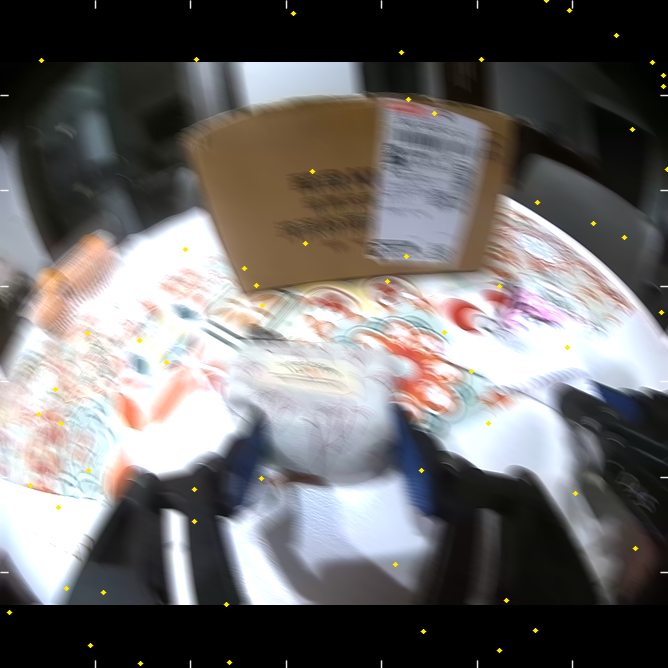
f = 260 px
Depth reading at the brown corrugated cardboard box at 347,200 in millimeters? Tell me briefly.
155 mm, roughly.

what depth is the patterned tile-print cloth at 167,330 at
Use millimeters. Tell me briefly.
Somewhere near 208 mm.

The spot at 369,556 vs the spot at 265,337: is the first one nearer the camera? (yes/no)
yes

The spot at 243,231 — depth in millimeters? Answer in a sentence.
It's about 167 mm away.

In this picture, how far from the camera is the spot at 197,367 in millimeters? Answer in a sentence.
That's 174 mm.

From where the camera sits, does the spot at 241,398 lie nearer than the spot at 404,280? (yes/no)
yes

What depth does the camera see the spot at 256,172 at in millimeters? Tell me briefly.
Looks like 134 mm.

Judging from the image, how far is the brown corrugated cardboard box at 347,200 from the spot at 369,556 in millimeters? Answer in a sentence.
That's roughly 207 mm.

